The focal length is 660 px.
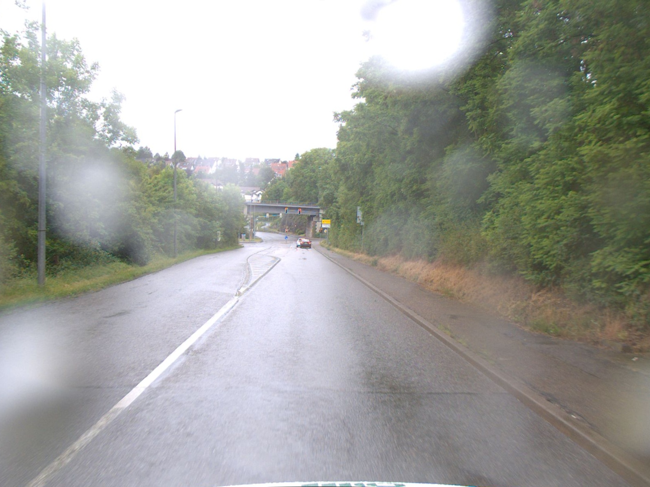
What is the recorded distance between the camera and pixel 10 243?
66.6ft

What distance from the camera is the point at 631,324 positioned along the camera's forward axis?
10080 millimetres

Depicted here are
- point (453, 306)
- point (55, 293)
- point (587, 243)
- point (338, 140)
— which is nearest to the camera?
point (587, 243)

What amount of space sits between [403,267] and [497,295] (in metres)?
14.6

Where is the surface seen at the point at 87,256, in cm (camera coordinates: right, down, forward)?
(-1062, 56, 2923)

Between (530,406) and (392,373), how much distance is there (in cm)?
180

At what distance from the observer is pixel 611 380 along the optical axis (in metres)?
7.43

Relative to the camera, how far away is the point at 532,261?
14.4 meters

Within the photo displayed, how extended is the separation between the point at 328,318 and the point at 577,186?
5.34m

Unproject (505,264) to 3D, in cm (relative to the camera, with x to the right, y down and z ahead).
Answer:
(442, 50, 1610)

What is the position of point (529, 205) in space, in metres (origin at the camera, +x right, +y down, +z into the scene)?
(4.41, -0.78, 14.15)

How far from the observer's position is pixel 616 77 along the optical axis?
11.3m

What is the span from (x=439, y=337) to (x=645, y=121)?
16.2ft

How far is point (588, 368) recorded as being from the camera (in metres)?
8.01

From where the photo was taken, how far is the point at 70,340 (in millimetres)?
9632

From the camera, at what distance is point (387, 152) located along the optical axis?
37.3 meters

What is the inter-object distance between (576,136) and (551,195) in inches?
65.9

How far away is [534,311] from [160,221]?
36.3 meters

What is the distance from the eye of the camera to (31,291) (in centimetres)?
1588

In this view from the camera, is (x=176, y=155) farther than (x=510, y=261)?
Yes

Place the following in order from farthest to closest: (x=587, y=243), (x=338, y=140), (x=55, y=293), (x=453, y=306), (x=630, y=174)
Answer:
(x=338, y=140)
(x=55, y=293)
(x=453, y=306)
(x=587, y=243)
(x=630, y=174)

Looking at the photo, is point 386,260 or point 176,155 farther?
point 176,155

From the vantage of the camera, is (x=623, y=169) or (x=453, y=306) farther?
(x=453, y=306)
